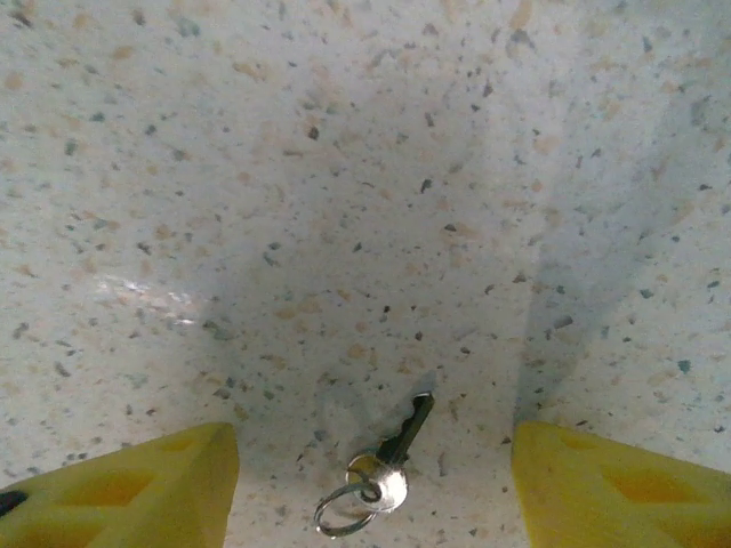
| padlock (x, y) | Padlock not found. |
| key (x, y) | (398, 454) |
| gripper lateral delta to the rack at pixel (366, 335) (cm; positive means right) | Not in the image. |
